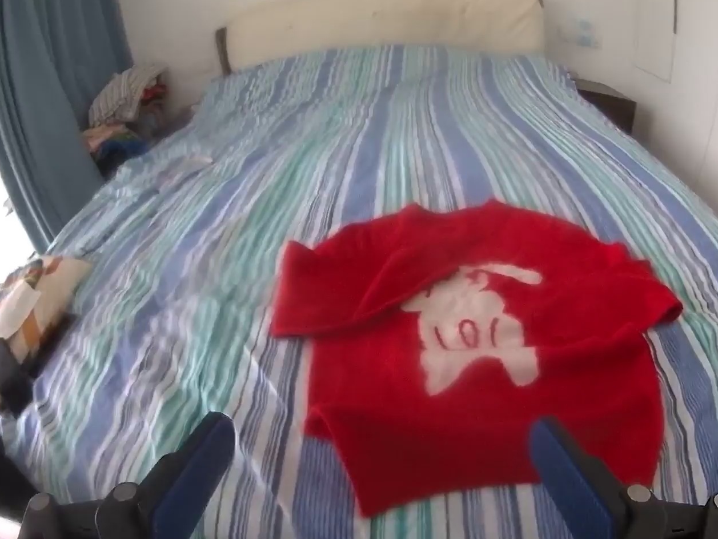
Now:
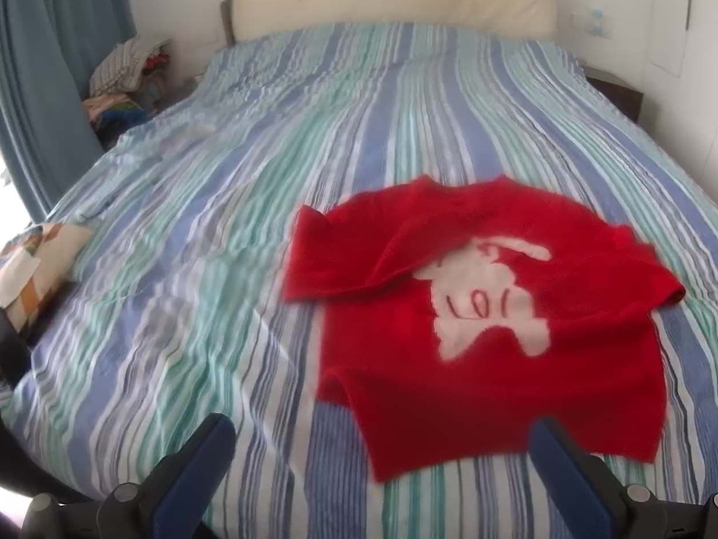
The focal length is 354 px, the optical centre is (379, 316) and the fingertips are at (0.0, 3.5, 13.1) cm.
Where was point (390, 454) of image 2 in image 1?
[377, 491]
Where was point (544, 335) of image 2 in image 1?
[533, 364]
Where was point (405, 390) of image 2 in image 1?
[390, 426]
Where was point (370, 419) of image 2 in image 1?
[356, 456]
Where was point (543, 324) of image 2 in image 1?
[532, 352]
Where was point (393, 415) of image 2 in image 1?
[378, 452]
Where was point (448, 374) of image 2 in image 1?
[434, 408]
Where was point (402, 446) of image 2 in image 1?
[388, 482]
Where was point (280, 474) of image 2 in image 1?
[268, 508]
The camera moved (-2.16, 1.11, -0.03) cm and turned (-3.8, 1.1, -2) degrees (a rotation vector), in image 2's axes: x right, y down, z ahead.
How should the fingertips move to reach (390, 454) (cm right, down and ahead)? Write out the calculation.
In image 1: (377, 491)
Lens distortion: too large to triangulate
Depth ≈ 27.2 cm
Right of the camera ≈ 0.9 cm
Down from the camera ≈ 11.3 cm
From the fingertips = (right, down, depth) − fingertips = (0.9, 11.3, 27.2) − (0.0, 3.5, 13.1) = (0.9, 7.8, 14.1) cm
Would the fingertips close on that exact spot? no
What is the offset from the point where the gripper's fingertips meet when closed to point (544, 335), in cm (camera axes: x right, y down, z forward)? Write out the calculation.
In image 1: (533, 364)
Lens distortion: too large to triangulate
Depth ≈ 31.8 cm
Right of the camera ≈ 16.0 cm
Down from the camera ≈ 1.9 cm
From the fingertips = (right, down, depth) − fingertips = (16.0, 1.9, 31.8) − (0.0, 3.5, 13.1) = (16.0, -1.6, 18.7) cm
Would the fingertips close on that exact spot? no
